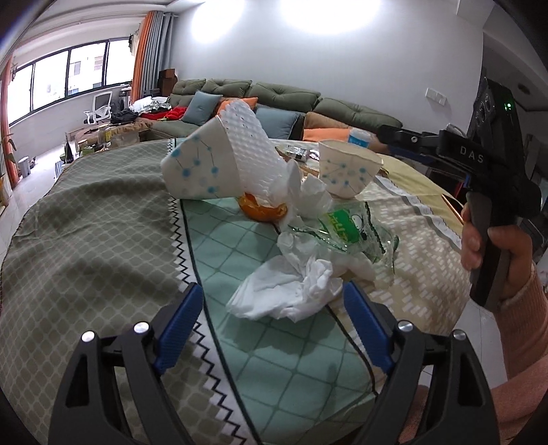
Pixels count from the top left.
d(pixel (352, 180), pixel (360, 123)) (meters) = 1.39
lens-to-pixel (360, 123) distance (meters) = 1.33
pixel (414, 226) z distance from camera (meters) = 0.27
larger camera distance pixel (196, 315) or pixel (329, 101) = pixel (329, 101)
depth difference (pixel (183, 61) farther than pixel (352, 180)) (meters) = 2.06
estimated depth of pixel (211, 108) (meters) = 1.83
